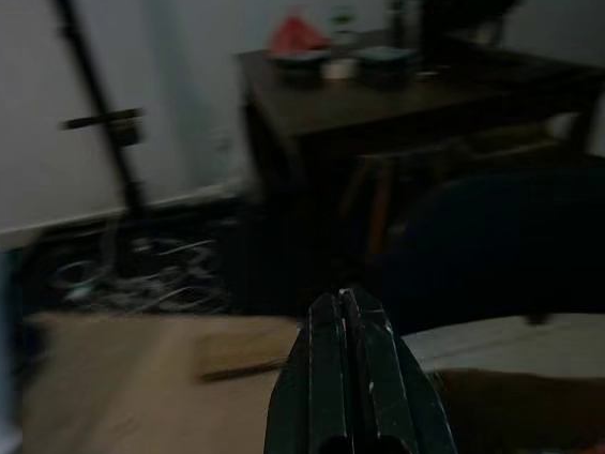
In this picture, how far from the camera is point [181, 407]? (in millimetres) 326
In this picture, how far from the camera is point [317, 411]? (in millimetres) 69
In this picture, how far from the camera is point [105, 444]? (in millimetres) 308
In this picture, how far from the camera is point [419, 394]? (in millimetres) 73
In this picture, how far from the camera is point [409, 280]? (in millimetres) 511
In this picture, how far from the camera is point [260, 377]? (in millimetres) 330
